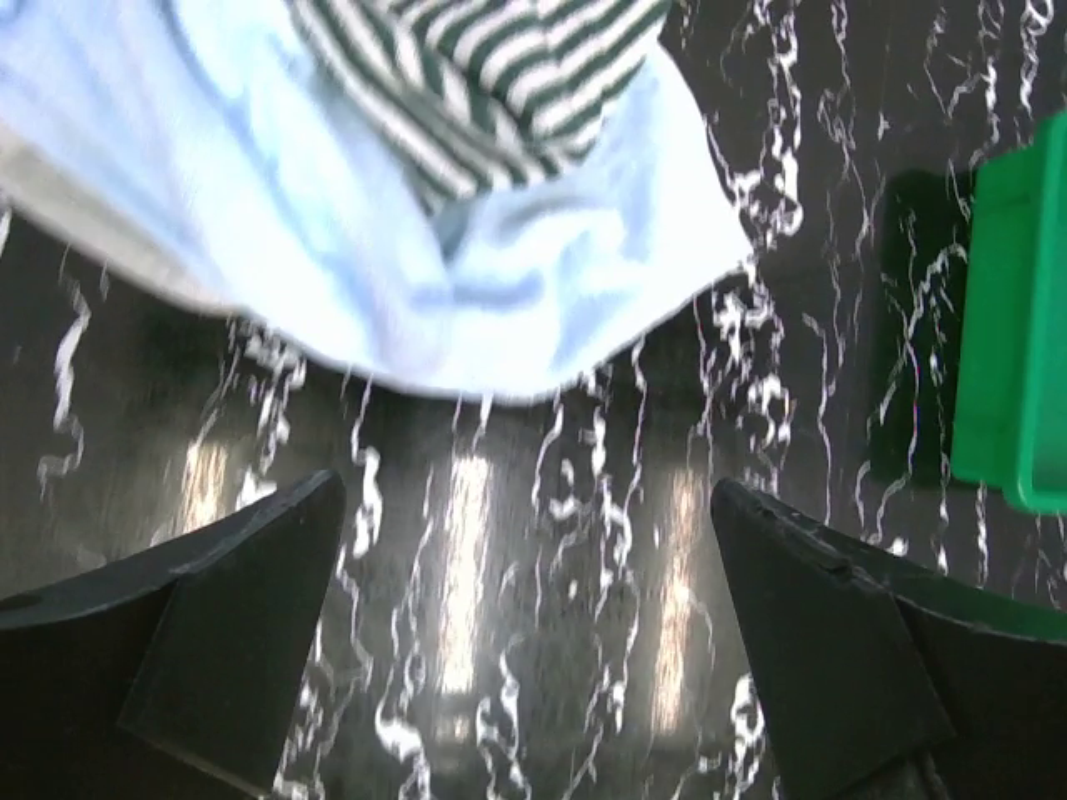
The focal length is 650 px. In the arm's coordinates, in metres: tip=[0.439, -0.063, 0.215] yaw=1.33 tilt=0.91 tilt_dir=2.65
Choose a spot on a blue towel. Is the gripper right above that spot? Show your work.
Blue towel: pixel (190, 109)
Where the gripper would land: (414, 441)
Error right in the image ~ -0.099 m
Error up in the image ~ 0.138 m
Image right, in the arm's axes = (cos(yaw), sin(yaw)) = (cos(1.33), sin(1.33)) = (0.238, 0.971)
Image up, in the arm's axes = (-sin(yaw), cos(yaw)) = (-0.971, 0.238)
Move = error right * image right + error up * image up = -0.099 * (0.238, 0.971) + 0.138 * (-0.971, 0.238) = (-0.158, -0.063) m
New position = tip + move = (0.439, -0.063) + (-0.158, -0.063) = (0.281, -0.126) m
Length of the move = sqrt((-0.158)**2 + (-0.063)**2) = 0.170 m
Lined up (within 0.02 m)? 0.170 >= 0.02, so no
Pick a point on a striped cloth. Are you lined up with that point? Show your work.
Striped cloth: pixel (490, 92)
Where the gripper would land: (414, 441)
Error right in the image ~ 0.022 m
Error up in the image ~ 0.156 m
Image right, in the arm's axes = (cos(yaw), sin(yaw)) = (cos(1.33), sin(1.33)) = (0.238, 0.971)
Image up, in the arm's axes = (-sin(yaw), cos(yaw)) = (-0.971, 0.238)
Move = error right * image right + error up * image up = 0.022 * (0.238, 0.971) + 0.156 * (-0.971, 0.238) = (-0.146, 0.058) m
New position = tip + move = (0.439, -0.063) + (-0.146, 0.058) = (0.293, -0.005) m
Length of the move = sqrt((-0.146)**2 + 0.058**2) = 0.157 m
Lined up (within 0.02 m)? 0.157 >= 0.02, so no
